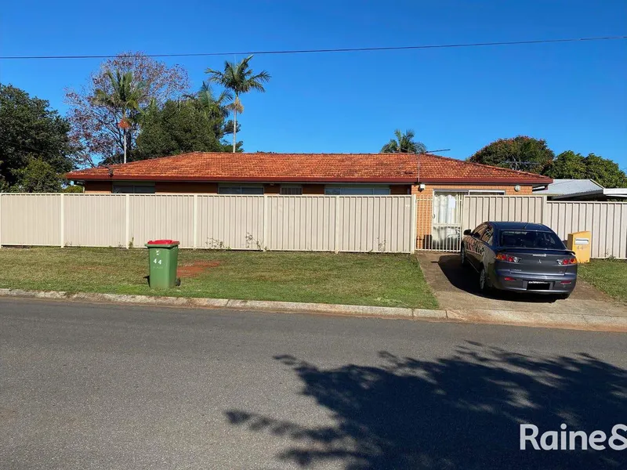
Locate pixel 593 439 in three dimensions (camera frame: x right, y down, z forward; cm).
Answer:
(210, 154, 338)

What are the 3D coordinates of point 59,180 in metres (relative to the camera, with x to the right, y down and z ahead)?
(-15.57, -3.34, 27.72)

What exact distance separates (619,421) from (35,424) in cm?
463

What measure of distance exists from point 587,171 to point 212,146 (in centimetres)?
3386

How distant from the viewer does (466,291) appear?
31.3 feet

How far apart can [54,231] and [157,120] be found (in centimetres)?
2001

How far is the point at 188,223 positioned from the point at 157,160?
7023 mm

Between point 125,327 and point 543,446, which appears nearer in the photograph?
point 543,446

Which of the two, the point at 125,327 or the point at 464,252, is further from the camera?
the point at 464,252

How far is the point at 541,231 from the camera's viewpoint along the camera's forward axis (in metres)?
9.53

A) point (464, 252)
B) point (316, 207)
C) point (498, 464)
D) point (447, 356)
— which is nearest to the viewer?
point (498, 464)

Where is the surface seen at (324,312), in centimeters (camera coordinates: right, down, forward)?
(20, 134, 786)

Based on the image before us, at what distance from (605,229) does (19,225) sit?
18954mm

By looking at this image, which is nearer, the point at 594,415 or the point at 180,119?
the point at 594,415

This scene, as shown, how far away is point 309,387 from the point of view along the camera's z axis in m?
4.30

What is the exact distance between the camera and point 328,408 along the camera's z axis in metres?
3.84

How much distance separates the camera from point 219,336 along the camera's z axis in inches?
239

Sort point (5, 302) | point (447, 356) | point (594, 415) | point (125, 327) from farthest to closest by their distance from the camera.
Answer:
1. point (5, 302)
2. point (125, 327)
3. point (447, 356)
4. point (594, 415)

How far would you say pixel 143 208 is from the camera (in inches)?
598

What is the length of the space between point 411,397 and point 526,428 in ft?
3.15

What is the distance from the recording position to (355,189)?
18.4m

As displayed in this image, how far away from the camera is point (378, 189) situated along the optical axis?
59.6 feet

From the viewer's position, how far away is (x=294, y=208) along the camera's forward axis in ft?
48.3
